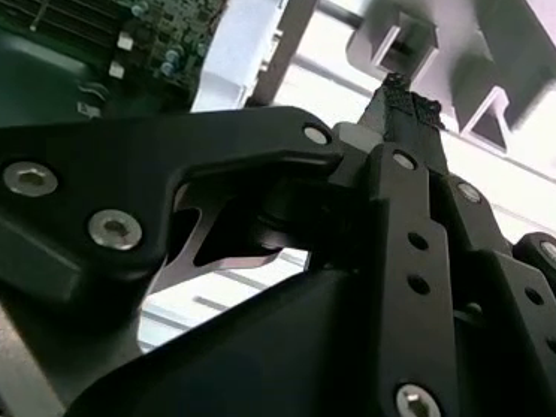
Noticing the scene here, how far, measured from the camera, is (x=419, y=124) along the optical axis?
0.14 m

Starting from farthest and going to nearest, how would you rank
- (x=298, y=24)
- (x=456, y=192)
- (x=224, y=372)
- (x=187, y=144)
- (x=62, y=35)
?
1. (x=62, y=35)
2. (x=298, y=24)
3. (x=456, y=192)
4. (x=187, y=144)
5. (x=224, y=372)

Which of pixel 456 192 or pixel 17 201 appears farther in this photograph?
pixel 456 192

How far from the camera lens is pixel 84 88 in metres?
0.37

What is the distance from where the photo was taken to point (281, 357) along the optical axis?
2.84 inches

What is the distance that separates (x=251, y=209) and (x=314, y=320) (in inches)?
1.39

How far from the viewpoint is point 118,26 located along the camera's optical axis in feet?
1.19

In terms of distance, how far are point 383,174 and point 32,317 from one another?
0.06m

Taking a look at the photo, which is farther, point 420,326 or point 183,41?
point 183,41

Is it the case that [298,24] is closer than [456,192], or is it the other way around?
[456,192]

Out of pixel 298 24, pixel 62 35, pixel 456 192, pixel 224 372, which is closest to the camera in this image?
pixel 224 372

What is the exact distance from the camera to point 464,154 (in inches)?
15.91

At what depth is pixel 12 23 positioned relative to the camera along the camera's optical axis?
0.37 m

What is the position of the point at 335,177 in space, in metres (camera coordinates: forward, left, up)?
(0.113, -0.011, 0.006)

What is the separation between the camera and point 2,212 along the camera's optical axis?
2.86 inches

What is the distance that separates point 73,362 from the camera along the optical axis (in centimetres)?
7.3

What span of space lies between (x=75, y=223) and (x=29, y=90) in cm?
30.5

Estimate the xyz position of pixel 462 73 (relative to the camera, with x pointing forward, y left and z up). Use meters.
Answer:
(0.364, -0.118, 0.086)

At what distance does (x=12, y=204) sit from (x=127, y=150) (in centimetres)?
2.0

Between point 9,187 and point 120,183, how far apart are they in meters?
0.01

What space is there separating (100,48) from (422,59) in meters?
0.20

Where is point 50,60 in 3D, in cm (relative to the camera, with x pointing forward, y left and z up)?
(37.9, 14.0, 9.2)

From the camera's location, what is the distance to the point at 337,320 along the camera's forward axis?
8.1 centimetres
